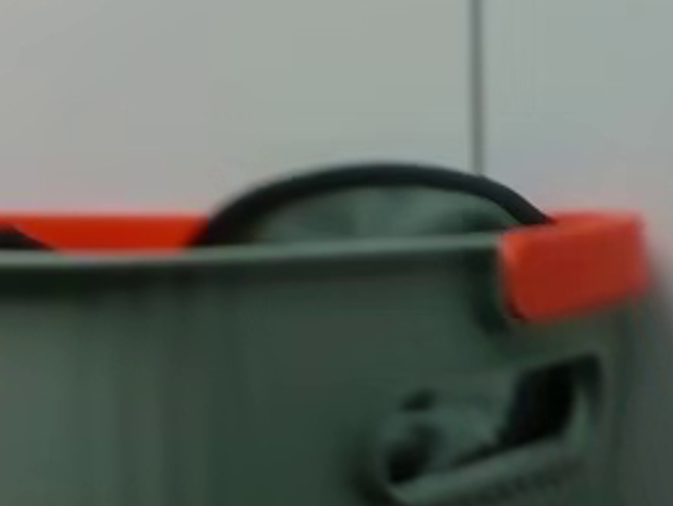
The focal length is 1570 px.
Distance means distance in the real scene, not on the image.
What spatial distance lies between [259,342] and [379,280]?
1.52 inches

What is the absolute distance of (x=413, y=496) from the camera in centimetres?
39.9

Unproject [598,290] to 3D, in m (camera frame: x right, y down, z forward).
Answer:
(0.077, 0.011, 0.460)

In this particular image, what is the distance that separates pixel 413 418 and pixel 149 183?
0.27 meters

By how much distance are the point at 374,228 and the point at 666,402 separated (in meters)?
0.12

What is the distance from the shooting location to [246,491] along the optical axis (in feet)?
1.18

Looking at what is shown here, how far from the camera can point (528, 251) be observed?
421mm

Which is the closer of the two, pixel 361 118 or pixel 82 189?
pixel 361 118

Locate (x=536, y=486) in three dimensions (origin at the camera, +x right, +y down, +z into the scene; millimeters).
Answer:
(59, 70, 464)

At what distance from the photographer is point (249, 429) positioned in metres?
0.36

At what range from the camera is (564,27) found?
0.56 meters

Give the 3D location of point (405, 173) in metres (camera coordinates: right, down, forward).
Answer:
(0.025, -0.029, 0.583)

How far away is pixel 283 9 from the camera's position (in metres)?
0.63

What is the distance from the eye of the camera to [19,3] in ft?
2.33

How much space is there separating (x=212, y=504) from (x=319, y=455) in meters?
0.03

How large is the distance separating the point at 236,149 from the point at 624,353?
0.664 ft

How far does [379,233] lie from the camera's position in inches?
22.72

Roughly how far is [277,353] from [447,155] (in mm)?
243

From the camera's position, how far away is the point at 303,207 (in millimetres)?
608
